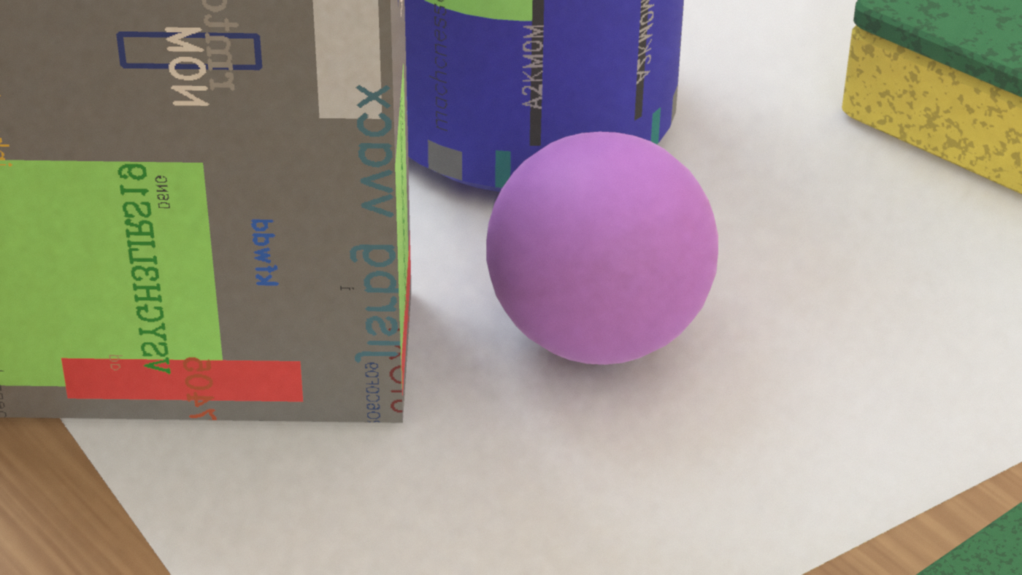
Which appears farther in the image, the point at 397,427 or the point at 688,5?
the point at 688,5

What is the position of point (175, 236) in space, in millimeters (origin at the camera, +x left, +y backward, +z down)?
(60, -404, -9)

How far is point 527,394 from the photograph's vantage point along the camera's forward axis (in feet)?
1.448

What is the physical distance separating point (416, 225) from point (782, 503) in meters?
0.108

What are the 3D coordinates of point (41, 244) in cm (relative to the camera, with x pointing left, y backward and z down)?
(8.4, -40.5, -0.8)

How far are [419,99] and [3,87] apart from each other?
11.5 centimetres

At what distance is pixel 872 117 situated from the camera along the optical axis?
0.504 m

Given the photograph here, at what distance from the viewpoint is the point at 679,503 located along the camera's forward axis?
420 millimetres

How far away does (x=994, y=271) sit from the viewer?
471 millimetres

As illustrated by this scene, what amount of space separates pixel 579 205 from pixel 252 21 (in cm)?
7.8

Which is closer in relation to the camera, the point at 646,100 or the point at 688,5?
the point at 646,100

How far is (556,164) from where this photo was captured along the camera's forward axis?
1.398ft

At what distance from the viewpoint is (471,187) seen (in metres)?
0.491

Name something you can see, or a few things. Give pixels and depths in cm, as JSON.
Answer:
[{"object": "ball", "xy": [602, 247], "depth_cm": 41.7}]

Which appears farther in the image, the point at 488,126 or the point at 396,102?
the point at 488,126

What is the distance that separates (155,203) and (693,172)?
5.59 inches

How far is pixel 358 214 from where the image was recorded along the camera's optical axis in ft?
1.313

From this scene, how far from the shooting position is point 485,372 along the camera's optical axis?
44.6 cm
